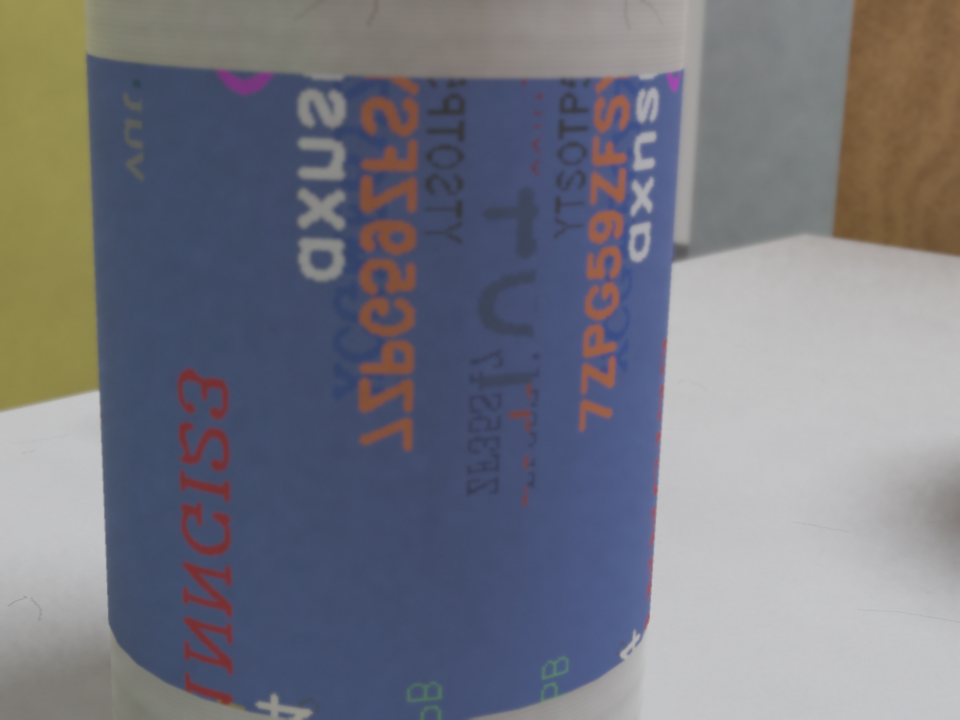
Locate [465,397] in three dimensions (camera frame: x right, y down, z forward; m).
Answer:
(-0.001, 0.003, 0.131)

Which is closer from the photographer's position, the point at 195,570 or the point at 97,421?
the point at 195,570

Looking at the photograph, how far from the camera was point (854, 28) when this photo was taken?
53.1 centimetres

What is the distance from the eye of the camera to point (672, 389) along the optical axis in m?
0.310

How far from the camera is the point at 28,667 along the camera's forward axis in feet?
0.588

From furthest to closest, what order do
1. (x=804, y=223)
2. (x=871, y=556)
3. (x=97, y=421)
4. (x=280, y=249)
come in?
(x=804, y=223), (x=97, y=421), (x=871, y=556), (x=280, y=249)

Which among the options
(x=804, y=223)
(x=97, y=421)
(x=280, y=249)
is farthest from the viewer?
(x=804, y=223)

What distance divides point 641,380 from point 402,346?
0.028 meters

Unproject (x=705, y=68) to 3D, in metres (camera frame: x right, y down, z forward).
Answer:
(0.453, -0.586, 2.921)

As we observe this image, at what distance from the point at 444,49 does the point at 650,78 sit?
23 millimetres

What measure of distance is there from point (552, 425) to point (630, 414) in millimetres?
12

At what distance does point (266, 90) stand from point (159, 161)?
1.4cm

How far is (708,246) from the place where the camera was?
2.989m

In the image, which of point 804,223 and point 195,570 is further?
point 804,223

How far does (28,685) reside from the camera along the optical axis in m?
0.175

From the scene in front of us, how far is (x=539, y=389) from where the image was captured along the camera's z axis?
0.134m

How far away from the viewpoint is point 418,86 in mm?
123

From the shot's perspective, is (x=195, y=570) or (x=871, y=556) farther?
(x=871, y=556)

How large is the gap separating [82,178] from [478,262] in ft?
1.786

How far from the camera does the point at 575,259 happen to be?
0.436 feet

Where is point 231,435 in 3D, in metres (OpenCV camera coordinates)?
(-0.023, 0.007, 0.133)

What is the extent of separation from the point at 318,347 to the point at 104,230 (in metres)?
0.028

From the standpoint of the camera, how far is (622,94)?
13.2 centimetres
